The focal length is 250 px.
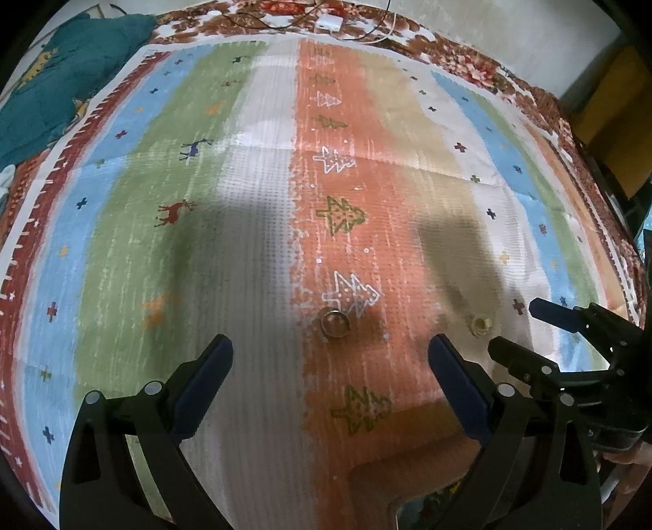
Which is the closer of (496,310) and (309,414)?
(309,414)

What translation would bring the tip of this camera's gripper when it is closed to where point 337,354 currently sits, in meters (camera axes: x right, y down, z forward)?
(0.005, 0.022, 0.030)

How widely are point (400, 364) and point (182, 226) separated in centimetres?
19.6

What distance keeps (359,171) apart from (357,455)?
243 millimetres

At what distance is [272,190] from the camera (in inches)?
7.98

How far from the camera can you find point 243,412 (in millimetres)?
131

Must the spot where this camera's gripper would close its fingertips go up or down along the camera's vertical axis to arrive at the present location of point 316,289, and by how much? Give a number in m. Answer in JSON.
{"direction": "up", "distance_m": 0.021}

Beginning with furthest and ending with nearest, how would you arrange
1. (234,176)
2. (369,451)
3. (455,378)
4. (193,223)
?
(234,176), (193,223), (369,451), (455,378)

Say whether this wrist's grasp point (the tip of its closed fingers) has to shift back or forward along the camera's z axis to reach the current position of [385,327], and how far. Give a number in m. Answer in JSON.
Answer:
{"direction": "forward", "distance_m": 0.045}

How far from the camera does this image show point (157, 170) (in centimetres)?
18.7

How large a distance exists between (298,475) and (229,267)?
0.152m

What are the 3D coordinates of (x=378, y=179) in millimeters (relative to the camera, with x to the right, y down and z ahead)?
(48, -89, 234)

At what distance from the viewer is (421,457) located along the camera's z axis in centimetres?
13.9

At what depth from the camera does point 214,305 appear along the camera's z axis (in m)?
0.155

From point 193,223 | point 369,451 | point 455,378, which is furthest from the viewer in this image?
point 193,223

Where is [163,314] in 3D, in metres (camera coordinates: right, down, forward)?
(-0.115, 0.031, 0.143)

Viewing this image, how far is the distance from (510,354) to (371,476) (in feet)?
0.407

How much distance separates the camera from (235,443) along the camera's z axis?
4.75 inches

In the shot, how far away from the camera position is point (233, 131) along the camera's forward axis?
22.2cm

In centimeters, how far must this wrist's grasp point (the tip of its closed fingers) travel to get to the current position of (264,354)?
5.0

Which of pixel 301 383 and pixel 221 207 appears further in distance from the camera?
pixel 221 207

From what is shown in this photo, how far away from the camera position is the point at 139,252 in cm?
15.5

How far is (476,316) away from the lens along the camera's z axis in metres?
0.196

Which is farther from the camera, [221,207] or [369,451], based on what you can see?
[221,207]

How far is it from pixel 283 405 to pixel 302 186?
173 mm

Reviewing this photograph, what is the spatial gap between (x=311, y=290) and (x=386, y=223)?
0.091 m

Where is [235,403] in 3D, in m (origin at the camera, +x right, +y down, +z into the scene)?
(-0.059, 0.083, 0.132)
